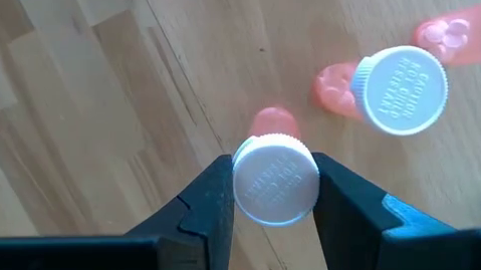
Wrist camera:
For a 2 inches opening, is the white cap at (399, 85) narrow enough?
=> yes
